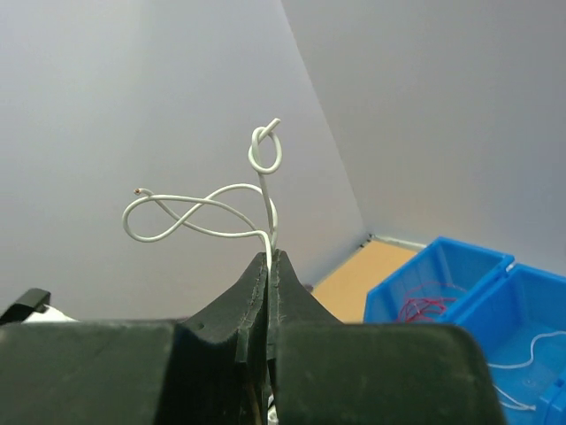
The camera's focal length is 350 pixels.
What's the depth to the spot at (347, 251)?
104.6 cm from the camera.
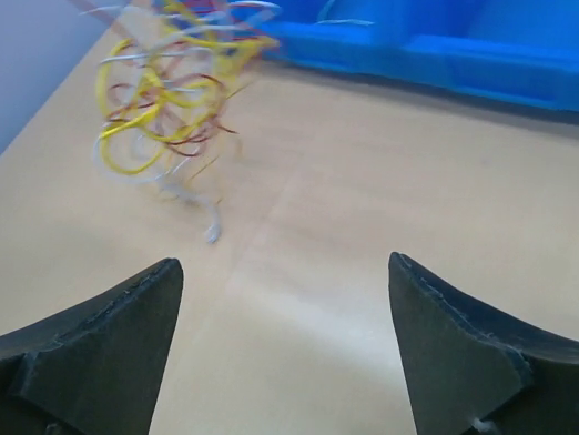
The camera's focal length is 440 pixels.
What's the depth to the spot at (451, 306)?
9.6 cm from the camera.
